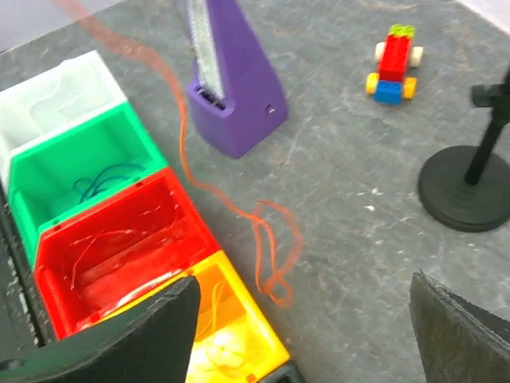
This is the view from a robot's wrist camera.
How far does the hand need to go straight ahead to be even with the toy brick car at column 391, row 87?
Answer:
approx. 38.8 cm
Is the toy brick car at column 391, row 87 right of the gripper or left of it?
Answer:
right
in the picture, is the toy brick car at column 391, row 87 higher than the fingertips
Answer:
yes
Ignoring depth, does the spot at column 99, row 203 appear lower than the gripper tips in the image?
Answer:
no
